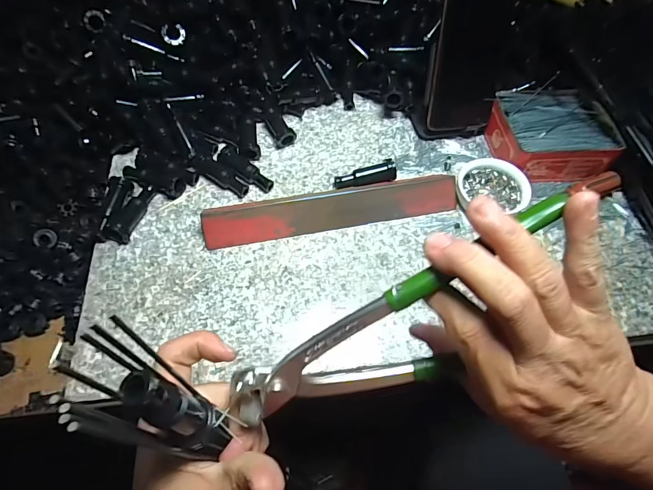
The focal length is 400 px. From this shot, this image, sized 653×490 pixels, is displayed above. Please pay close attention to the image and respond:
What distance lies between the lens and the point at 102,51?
0.436 m

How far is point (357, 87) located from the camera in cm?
50.6

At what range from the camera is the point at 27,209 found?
414 millimetres

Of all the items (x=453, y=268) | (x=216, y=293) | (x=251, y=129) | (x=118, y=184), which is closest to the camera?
(x=453, y=268)

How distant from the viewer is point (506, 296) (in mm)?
168

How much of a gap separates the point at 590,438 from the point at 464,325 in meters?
0.088

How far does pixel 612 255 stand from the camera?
1.340 ft

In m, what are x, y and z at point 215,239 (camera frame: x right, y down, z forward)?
(-0.108, -0.005, 0.391)

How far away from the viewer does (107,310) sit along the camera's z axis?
0.354 meters

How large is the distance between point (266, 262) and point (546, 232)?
29.6cm

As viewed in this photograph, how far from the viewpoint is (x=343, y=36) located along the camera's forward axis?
0.477 m

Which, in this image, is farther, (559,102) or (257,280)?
(559,102)

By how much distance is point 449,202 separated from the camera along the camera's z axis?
424 millimetres

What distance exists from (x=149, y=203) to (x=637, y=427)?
1.388 ft

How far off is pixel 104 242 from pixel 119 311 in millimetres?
77

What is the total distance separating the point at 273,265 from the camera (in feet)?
1.263

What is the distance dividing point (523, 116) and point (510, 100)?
2.5 centimetres

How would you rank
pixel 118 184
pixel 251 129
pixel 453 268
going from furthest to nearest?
1. pixel 251 129
2. pixel 118 184
3. pixel 453 268

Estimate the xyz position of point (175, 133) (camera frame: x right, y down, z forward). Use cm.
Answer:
(-16.3, -12.1, 43.3)

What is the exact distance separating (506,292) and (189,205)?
33.8cm

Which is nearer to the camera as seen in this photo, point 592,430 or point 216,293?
point 592,430

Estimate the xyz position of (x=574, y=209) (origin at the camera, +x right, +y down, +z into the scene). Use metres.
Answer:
(0.109, -0.016, 0.176)

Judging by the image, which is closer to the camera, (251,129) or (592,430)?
(592,430)
